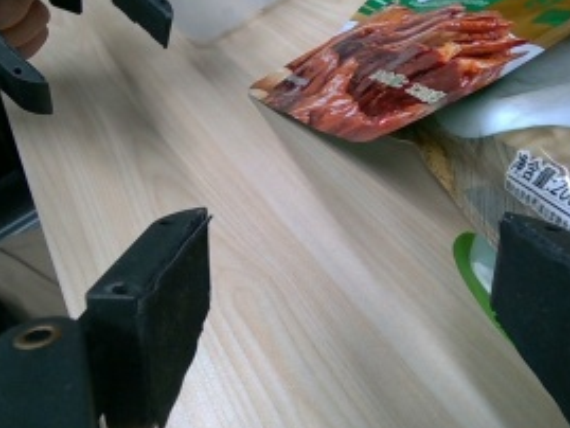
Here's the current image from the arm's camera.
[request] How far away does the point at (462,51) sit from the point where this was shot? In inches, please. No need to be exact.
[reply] 7 inches
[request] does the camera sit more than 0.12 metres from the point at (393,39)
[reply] yes
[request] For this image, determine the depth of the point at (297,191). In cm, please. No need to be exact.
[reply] 23 centimetres
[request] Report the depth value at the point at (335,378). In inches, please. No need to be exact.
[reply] 7 inches
